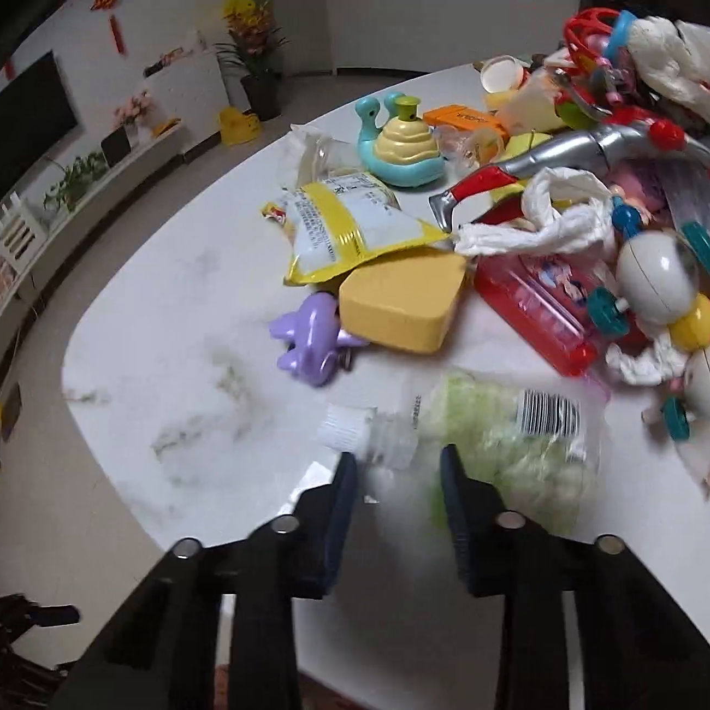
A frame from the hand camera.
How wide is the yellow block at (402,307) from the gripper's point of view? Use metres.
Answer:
0.048 metres
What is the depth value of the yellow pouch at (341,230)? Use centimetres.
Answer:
13.7 centimetres
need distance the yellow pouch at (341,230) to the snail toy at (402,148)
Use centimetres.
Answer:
9.5 centimetres
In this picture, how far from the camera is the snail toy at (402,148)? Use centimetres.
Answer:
17.7 centimetres
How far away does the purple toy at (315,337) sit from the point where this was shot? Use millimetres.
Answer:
135 millimetres
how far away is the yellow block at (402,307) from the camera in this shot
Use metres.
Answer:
0.126 metres
